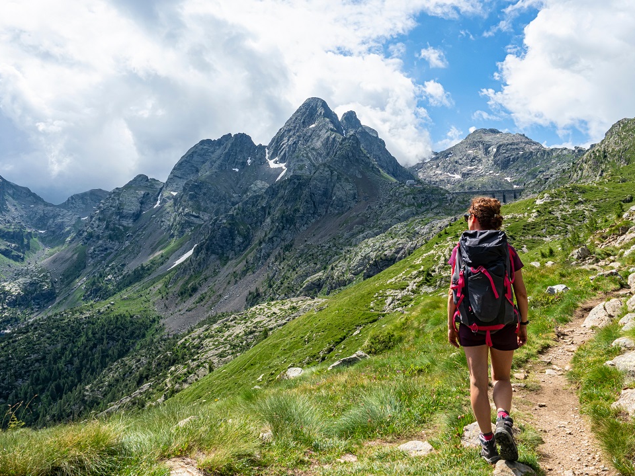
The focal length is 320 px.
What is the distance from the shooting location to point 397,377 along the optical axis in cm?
1073

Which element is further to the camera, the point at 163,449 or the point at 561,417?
the point at 561,417

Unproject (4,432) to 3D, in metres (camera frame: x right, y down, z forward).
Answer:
(-5.80, 3.64, 6.27)

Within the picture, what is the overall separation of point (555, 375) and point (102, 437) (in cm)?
1120

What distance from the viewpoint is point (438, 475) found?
526 cm

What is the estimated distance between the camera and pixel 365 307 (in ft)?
228

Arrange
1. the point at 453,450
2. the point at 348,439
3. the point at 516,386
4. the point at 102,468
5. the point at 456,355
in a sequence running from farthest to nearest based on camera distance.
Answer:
the point at 456,355 > the point at 516,386 > the point at 348,439 > the point at 453,450 > the point at 102,468

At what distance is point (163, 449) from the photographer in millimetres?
5816

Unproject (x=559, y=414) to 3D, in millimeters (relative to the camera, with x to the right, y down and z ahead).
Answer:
(5631, 4104, 7136)

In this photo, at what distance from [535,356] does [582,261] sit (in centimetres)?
1398

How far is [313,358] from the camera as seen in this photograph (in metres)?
55.4

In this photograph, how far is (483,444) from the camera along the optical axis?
557cm

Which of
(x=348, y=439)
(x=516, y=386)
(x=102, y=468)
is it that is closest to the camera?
(x=102, y=468)

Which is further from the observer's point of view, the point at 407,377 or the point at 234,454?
the point at 407,377

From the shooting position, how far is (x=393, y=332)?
21.8m

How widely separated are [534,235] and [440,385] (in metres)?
82.8

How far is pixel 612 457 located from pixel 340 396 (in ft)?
21.7

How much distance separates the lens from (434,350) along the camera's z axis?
13.1 m

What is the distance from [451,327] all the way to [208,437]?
5.09 m

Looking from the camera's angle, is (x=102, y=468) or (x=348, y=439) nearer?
(x=102, y=468)

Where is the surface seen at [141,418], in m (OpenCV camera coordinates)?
(-4.31, 4.48, 8.13)

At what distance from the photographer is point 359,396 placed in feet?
31.3

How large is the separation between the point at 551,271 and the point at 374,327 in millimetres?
31358
